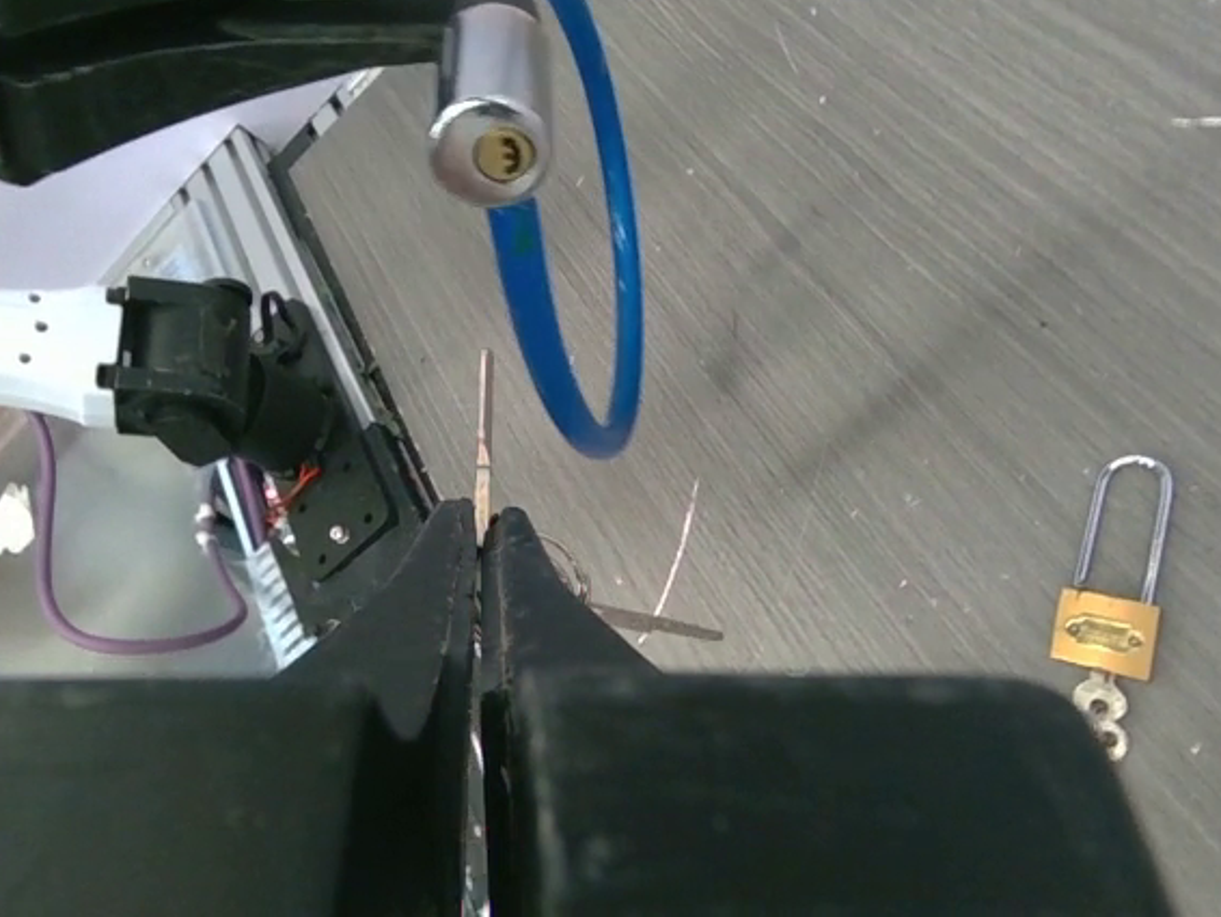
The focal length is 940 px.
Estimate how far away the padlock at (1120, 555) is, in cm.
34.5
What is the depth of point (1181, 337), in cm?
34.2
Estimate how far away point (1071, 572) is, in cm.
33.9
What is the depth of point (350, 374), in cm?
59.6
